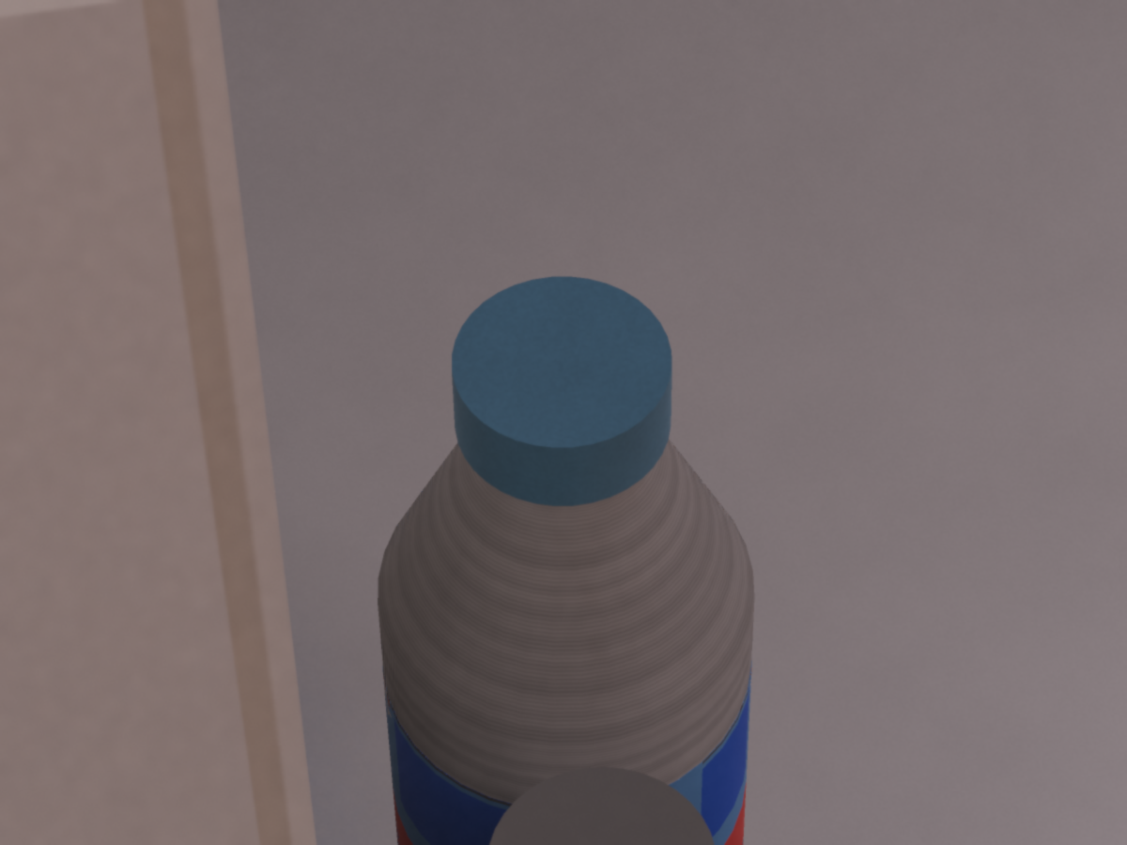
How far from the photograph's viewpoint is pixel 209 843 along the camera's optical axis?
35.5 cm

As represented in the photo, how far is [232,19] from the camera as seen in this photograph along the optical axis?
0.80 metres

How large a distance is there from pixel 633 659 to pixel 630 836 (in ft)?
0.14

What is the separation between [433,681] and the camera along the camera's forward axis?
542 millimetres

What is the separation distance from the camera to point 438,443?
2.379 feet

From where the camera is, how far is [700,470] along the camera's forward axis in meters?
0.72

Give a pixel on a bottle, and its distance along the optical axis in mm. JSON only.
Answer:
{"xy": [563, 579], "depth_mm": 525}

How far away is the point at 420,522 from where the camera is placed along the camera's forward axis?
54.3cm

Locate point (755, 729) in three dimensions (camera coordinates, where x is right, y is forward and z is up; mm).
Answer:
(35, 684, -56)

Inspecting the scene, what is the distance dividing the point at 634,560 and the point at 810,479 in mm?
196

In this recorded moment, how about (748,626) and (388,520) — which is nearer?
(748,626)

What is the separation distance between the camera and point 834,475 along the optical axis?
719 millimetres

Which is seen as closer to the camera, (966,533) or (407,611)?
(407,611)

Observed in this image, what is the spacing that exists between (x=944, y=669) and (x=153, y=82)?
0.43m

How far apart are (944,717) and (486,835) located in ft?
0.48

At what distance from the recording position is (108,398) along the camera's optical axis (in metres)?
0.30

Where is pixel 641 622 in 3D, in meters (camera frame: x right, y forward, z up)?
(0.011, 0.532, -0.028)

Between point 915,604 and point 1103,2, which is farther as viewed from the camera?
point 1103,2
